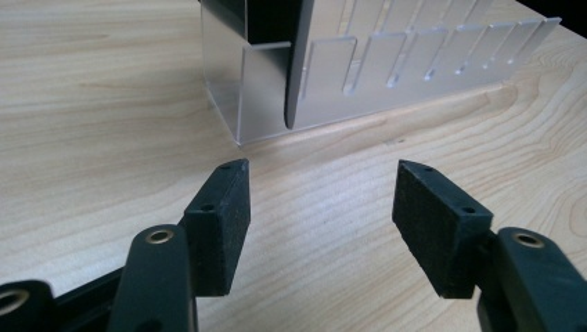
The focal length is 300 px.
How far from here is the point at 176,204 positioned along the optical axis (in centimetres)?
19.3

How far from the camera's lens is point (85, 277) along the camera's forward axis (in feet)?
0.49

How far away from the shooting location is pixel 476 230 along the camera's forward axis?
0.07 meters

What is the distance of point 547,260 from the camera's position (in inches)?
2.31

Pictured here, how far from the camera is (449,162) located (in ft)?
0.91
